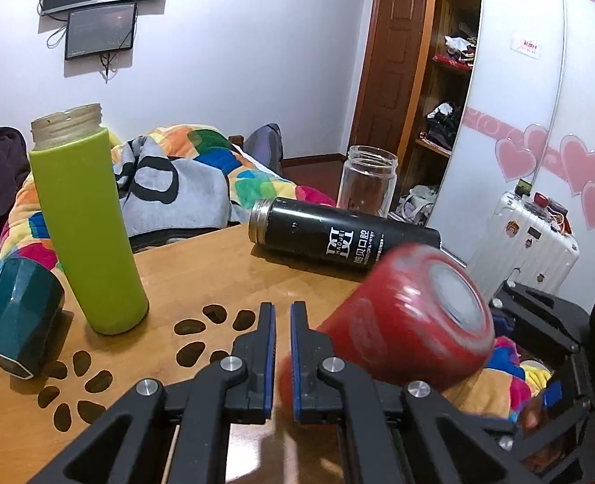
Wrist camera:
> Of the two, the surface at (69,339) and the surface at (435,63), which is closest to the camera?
The surface at (69,339)
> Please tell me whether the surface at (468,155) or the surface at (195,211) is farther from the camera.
The surface at (468,155)
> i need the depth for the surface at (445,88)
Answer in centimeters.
133.9 centimeters
